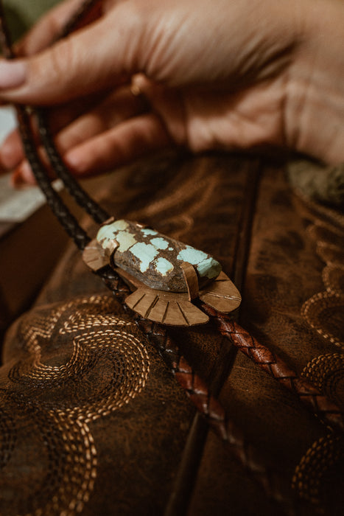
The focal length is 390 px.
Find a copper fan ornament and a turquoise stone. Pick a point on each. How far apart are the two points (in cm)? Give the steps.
Copper fan ornament: at (162, 273), depth ≈ 12.1 cm
Turquoise stone: at (154, 256), depth ≈ 12.4 cm
Difference across the image ≈ 0.6 cm
Depth difference = 12.4 - 12.1 = 0.3 cm
Straight-line distance = √(difference across the image² + depth difference²) = √(0.6² + 0.3²) = 0.7 cm
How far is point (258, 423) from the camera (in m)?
0.110
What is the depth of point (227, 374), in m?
0.122
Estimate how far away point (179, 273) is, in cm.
12.1
